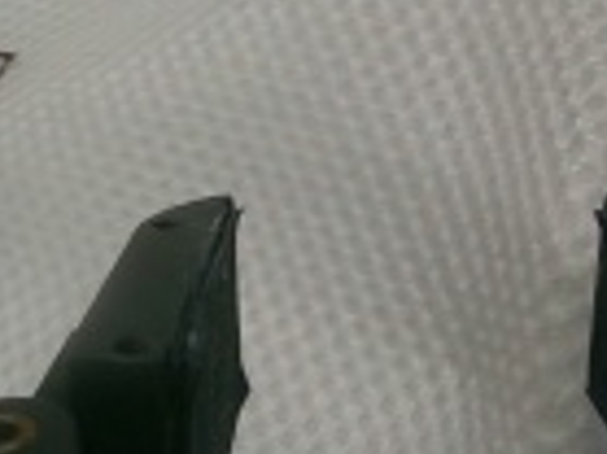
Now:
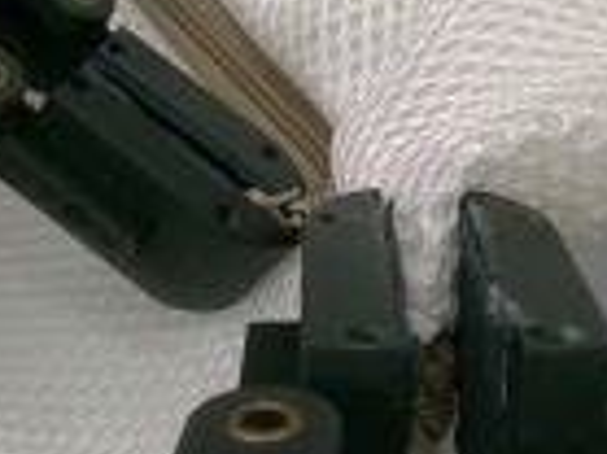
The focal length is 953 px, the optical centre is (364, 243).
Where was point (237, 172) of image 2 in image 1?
moved
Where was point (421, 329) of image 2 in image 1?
moved
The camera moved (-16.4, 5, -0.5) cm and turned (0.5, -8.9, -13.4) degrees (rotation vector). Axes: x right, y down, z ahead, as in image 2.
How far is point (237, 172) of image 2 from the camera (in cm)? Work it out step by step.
In image 1: it moved, so can't triangulate
Estimated depth ≈ 14.2 cm
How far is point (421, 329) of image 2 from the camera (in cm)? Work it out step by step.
In image 1: it moved, so can't triangulate
Estimated depth ≈ 10.3 cm
